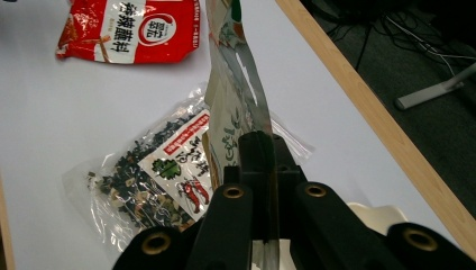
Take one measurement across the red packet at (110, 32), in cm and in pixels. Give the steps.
True size ≈ 20.4 cm
Edge pixels: (63, 32), (199, 32)
Size in pixels = 199 - 63 = 136 px
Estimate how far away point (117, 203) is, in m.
0.28
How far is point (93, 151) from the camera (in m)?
0.32
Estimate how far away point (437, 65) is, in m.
1.56
